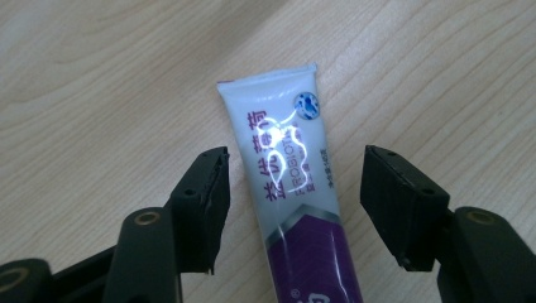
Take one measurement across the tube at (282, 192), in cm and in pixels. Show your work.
Real span ≈ 3.3 cm
Opposite edges: (255, 198), (333, 183)
Span in the image = sqrt((333 - 255)^2 + (198 - 183)^2) = 79 px
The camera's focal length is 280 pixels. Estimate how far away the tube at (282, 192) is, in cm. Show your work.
Distance = focal length * real span / span in the image = 280 * 3.3 / 79 = 11.7 cm
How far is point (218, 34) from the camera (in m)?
0.14
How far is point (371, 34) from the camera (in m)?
0.13
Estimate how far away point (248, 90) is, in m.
0.12
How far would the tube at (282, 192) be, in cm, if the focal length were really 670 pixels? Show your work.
Distance = focal length * real span / span in the image = 670 * 3.3 / 79 = 28.0 cm
